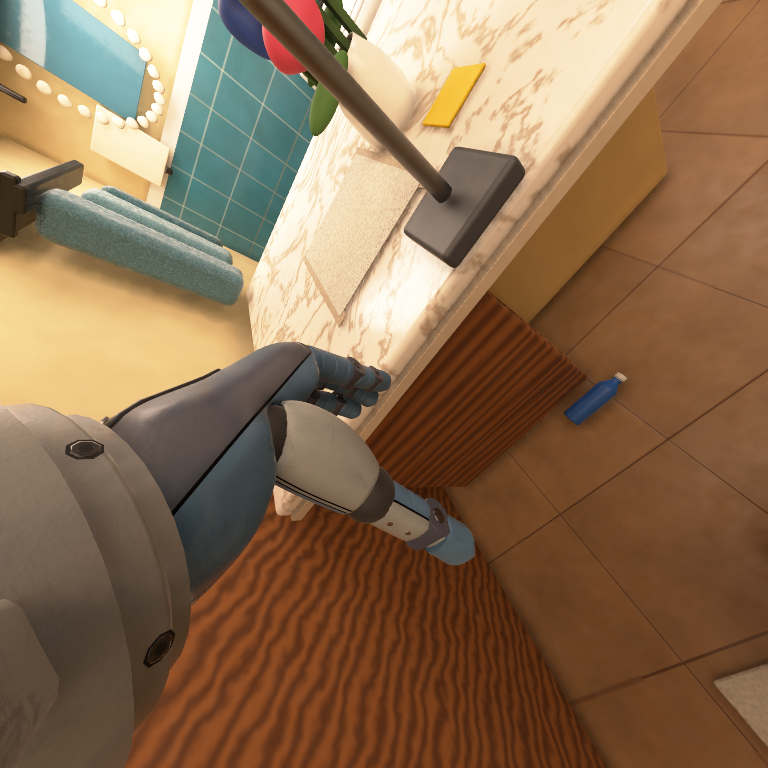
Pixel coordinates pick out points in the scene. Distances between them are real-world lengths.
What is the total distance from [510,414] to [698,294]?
0.681 metres

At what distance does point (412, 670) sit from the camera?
2.370 ft

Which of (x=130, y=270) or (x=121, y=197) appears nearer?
(x=130, y=270)

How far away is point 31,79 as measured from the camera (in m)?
1.608

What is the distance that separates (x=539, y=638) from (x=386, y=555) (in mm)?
642

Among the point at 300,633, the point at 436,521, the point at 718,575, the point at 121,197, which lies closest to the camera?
the point at 436,521

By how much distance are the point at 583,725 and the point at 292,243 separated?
1.951m

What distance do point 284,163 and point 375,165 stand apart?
197.5cm

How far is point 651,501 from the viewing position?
881 mm

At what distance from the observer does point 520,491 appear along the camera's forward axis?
3.823 feet

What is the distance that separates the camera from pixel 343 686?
621 millimetres

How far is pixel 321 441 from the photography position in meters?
0.079

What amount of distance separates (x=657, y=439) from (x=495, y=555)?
723mm

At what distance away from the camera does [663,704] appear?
777 millimetres

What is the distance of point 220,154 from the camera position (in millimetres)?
2049

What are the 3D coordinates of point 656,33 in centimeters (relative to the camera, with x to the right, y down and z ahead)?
(33.7, -43.3, 35.4)

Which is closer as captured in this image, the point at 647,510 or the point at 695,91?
the point at 647,510

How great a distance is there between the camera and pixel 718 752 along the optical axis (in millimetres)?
699

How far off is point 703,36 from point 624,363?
49.00 inches

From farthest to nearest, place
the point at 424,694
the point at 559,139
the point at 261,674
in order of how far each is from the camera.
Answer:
the point at 424,694 → the point at 261,674 → the point at 559,139

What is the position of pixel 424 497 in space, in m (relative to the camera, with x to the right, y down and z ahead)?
(0.181, 0.507, 1.280)

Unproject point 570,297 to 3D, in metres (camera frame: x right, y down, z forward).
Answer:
(0.775, -0.359, 1.189)
